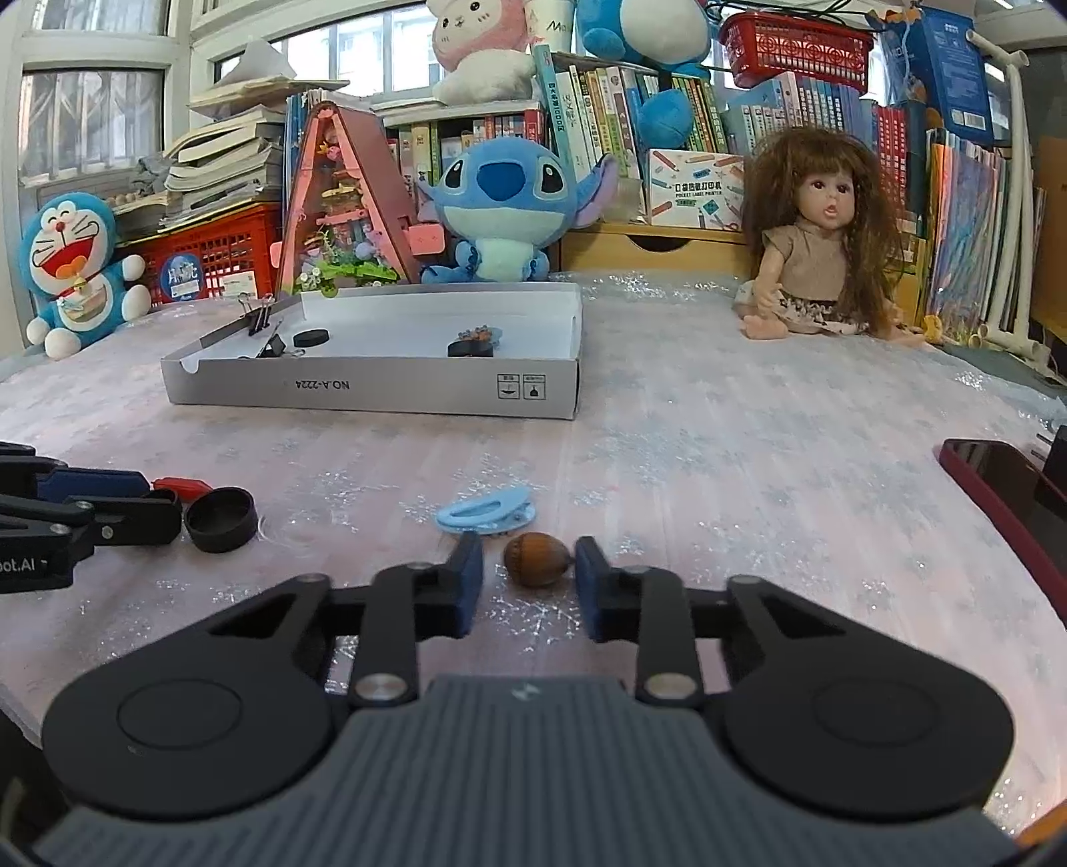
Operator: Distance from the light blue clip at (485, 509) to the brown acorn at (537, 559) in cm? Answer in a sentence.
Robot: I'd say 3.9 cm.
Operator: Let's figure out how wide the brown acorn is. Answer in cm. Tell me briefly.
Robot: Looks like 2.3 cm.
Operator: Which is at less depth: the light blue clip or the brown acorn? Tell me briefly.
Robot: The brown acorn.
